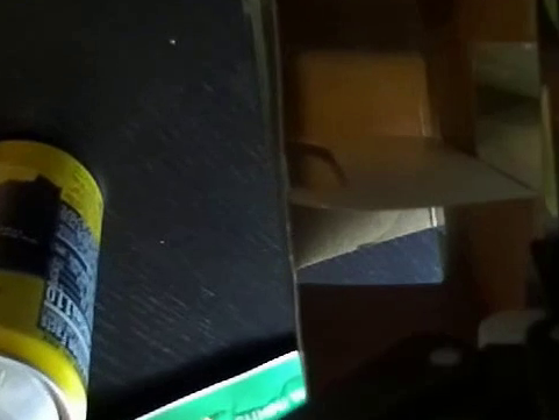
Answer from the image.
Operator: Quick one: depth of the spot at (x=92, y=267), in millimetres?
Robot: 303 mm
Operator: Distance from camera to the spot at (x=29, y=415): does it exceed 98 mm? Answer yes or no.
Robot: Yes
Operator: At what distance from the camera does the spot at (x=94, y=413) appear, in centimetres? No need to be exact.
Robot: 41 cm
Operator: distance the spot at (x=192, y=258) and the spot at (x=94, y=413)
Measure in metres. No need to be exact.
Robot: 0.09 m
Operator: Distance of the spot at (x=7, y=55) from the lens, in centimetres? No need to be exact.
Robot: 34 cm
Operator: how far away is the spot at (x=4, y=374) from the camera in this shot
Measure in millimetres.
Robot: 228 mm
